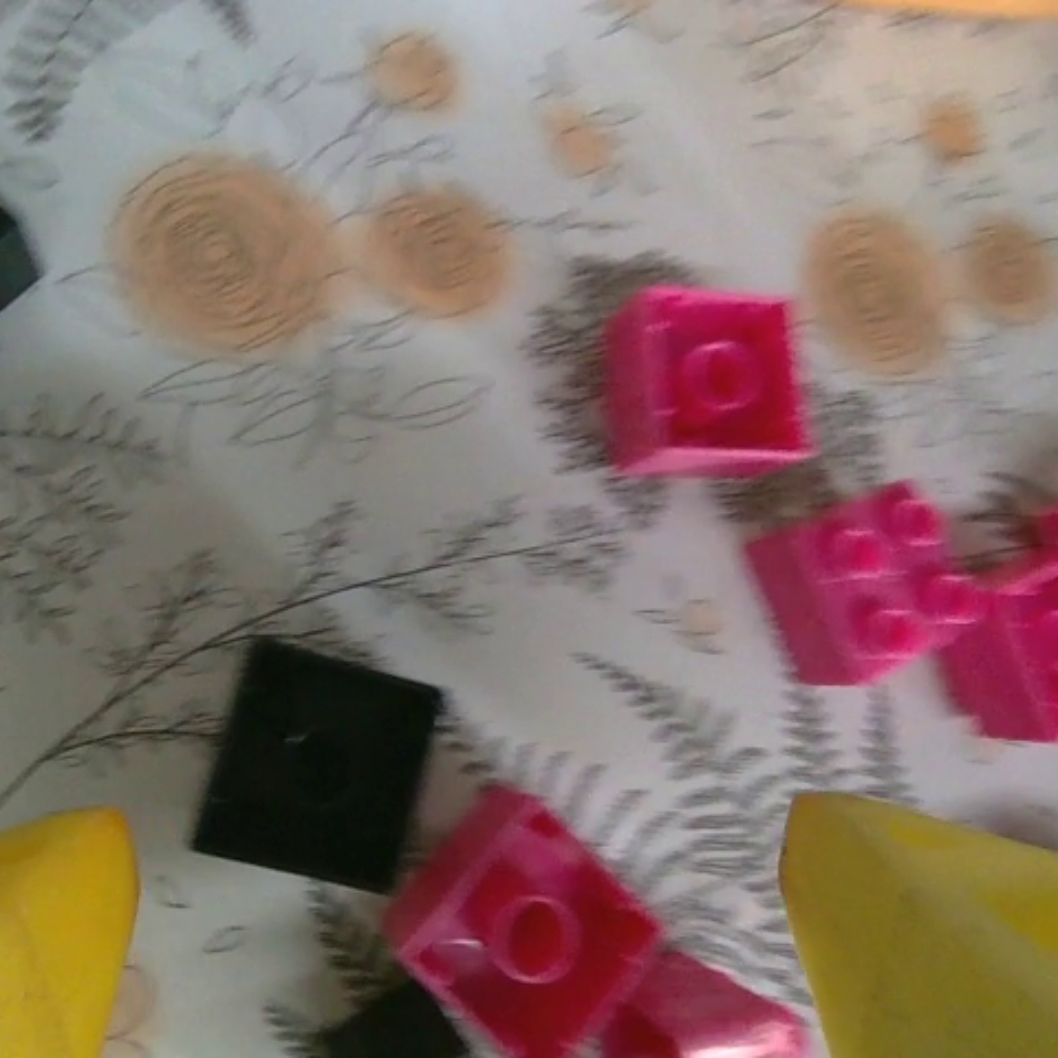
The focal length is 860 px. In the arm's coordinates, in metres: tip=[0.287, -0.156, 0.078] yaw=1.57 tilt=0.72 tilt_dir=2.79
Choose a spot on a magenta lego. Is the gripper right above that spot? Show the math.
Magenta lego: pixel (523, 915)
Where the gripper would land: (386, 810)
Offset right in the image ~ 0.024 m
Offset up in the image ~ -0.018 m
Image right, in the arm's axes = (cos(yaw), sin(yaw)) = (cos(1.57), sin(1.57)) = (0.001, 1.000)
Image up, in the arm's axes = (-sin(yaw), cos(yaw)) = (-1.000, 0.001)
Move = offset right * image right + offset up * image up = 0.024 * (0.001, 1.000) + (-0.018) * (-1.000, 0.001) = (0.018, 0.024) m
Goal = tip + move = (0.287, -0.156) + (0.018, 0.024) = (0.305, -0.132) m
Distance to move = sqrt(0.018**2 + 0.024**2) = 0.030 m
Lined up (within 0.02 m)? 0.030 >= 0.02, so no
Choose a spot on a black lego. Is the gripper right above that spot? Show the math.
Black lego: pixel (316, 761)
Where the gripper would land: (386, 810)
Offset right in the image ~ -0.010 m
Offset up in the image ~ 0.007 m
Image right, in the arm's axes = (cos(yaw), sin(yaw)) = (cos(1.57), sin(1.57)) = (0.001, 1.000)
Image up, in the arm's axes = (-sin(yaw), cos(yaw)) = (-1.000, 0.001)
Move = offset right * image right + offset up * image up = -0.010 * (0.001, 1.000) + 0.007 * (-1.000, 0.001) = (-0.007, -0.010) m
Goal = tip + move = (0.287, -0.156) + (-0.007, -0.010) = (0.280, -0.166) m
Distance to move = sqrt((-0.007)**2 + (-0.010)**2) = 0.012 m
Lined up (within 0.02 m)? 0.012 < 0.02, so yes
